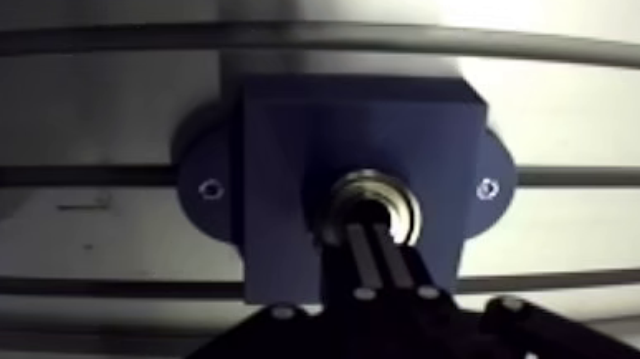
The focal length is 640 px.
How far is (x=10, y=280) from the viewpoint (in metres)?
0.24

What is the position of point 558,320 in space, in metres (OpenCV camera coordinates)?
(0.052, 0.030, 0.129)

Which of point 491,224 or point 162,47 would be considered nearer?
point 162,47

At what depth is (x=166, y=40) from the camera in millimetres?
198

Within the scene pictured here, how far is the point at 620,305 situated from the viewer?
0.884 feet

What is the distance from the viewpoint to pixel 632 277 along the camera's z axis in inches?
10.51

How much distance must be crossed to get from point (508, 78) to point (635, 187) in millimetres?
81

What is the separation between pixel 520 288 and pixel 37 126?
20.1 centimetres

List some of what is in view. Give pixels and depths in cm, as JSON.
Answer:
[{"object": "housing", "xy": [301, 138], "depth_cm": 18.8}, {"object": "bearing", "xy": [379, 182], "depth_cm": 19.0}]

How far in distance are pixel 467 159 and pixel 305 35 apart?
0.214 feet

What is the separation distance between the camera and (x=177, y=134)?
0.687 ft

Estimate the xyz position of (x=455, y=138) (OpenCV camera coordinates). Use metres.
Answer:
(0.042, -0.013, 0.193)

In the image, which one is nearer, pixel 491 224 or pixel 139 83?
pixel 139 83

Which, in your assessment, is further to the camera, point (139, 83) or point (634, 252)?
point (634, 252)

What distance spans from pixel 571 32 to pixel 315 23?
0.09m

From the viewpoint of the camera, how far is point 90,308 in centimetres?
24.1

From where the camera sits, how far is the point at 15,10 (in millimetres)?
183

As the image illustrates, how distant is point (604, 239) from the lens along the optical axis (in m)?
0.25
